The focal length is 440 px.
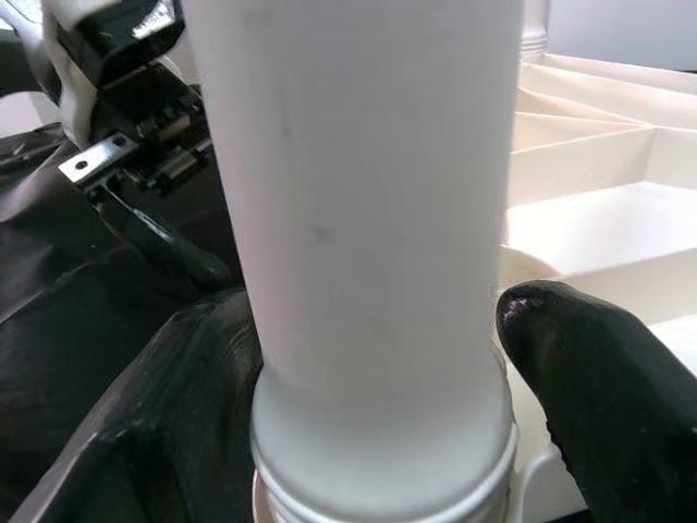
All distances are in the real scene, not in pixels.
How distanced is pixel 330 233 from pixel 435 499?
0.043 meters

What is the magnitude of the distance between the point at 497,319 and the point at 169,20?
154 mm

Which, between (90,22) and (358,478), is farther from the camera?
(90,22)

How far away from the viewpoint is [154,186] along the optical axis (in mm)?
200

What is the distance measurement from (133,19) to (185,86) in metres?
0.035

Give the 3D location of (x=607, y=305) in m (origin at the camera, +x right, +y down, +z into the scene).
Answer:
(0.044, 0.008, 0.074)

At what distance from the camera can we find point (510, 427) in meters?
0.080

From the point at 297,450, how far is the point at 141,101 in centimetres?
17.0

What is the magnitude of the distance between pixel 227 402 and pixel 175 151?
0.163 metres

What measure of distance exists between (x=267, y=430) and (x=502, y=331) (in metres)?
0.054

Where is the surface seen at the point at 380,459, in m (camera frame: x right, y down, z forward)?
(0.005, 0.030, 0.066)

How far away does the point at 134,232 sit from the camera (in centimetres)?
19.9

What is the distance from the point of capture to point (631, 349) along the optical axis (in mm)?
64

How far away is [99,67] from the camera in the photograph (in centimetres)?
16.4

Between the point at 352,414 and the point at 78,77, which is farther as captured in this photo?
the point at 78,77

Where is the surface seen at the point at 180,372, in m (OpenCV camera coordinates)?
(-0.024, 0.016, 0.062)

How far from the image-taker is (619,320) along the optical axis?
6.9cm

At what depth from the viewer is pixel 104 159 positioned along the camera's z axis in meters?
0.187

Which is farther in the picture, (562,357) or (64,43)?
(64,43)

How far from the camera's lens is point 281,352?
2.57 inches

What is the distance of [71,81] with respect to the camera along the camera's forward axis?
17.9cm
